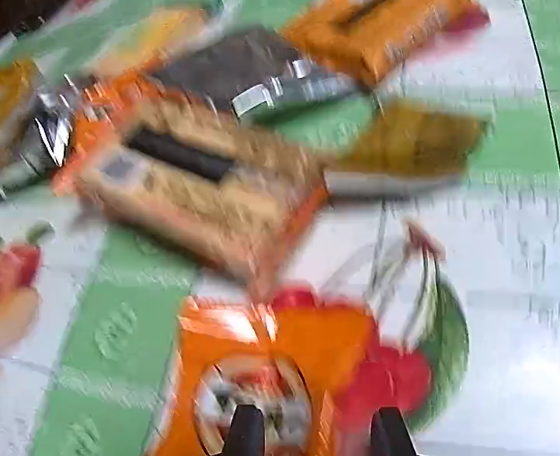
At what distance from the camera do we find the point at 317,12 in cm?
25.7

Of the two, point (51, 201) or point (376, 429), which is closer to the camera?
point (376, 429)

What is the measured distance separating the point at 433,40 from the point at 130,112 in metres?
0.161

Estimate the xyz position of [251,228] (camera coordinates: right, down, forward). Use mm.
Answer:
(-10, 0, 170)

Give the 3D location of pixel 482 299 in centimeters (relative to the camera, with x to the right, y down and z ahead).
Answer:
(6.6, 2.2, 14.5)

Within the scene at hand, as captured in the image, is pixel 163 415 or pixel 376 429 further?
pixel 163 415

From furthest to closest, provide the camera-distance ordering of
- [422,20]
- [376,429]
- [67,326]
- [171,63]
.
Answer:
1. [171,63]
2. [422,20]
3. [67,326]
4. [376,429]

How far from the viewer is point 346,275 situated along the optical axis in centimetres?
16.6

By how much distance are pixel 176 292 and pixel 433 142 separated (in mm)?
113

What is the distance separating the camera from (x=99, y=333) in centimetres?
18.7

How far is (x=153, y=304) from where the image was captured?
0.187m

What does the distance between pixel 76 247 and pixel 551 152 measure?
222 mm

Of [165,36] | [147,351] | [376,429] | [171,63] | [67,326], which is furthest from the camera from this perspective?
[165,36]

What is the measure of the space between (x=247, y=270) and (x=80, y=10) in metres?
0.497

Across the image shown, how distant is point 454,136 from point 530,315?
0.070 m

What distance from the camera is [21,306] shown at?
21.5 cm

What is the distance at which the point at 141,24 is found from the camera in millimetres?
325

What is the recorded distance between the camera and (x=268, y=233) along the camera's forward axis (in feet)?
0.551

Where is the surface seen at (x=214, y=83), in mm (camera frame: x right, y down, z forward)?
(-33, -72, 229)

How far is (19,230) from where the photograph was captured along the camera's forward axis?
25.5 cm

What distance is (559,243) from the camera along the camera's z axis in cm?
14.7

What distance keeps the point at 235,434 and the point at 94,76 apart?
27.1cm

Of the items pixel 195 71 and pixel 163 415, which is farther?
pixel 195 71
